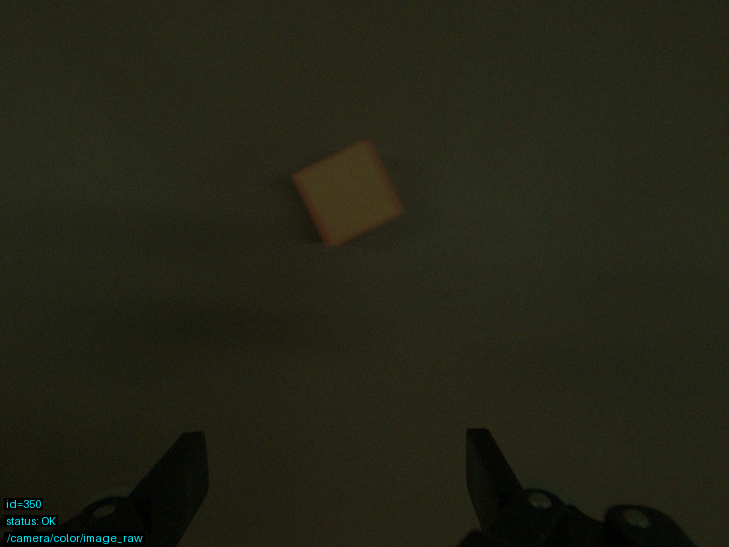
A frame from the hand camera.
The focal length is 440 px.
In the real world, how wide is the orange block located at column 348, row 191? 0.065 m
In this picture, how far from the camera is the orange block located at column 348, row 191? 0.330 m
